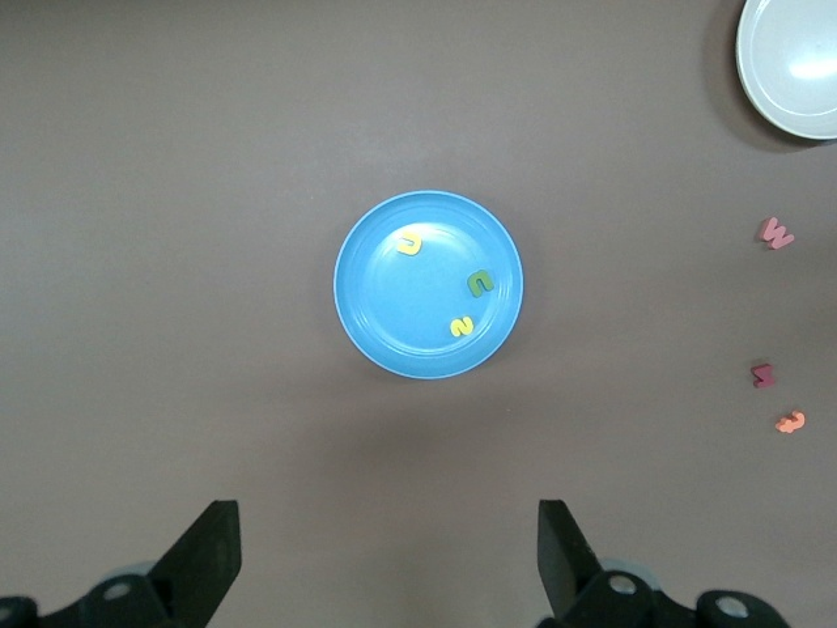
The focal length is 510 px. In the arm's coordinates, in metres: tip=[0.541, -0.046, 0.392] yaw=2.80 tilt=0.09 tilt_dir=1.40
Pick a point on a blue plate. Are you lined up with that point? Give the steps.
Blue plate: pixel (428, 271)
Where the gripper would land: (408, 314)
Error right in the image ≈ 0.023 m
Error up in the image ≈ 0.046 m
Image right, in the arm's axes = (cos(yaw), sin(yaw)) = (cos(2.80), sin(2.80)) = (-0.942, 0.335)
Image up, in the arm's axes = (-sin(yaw), cos(yaw)) = (-0.335, -0.942)
Move = error right · image right + error up · image up = 0.023 · (-0.942, 0.335) + 0.046 · (-0.335, -0.942) = (-0.037, -0.036) m
New position = tip + move = (0.541, -0.046) + (-0.037, -0.036) = (0.504, -0.082) m
Distance to move = √((-0.037)² + (-0.036)²) = 0.052 m
Lined up (within 0.02 m)? 0.052 ≥ 0.02, so no
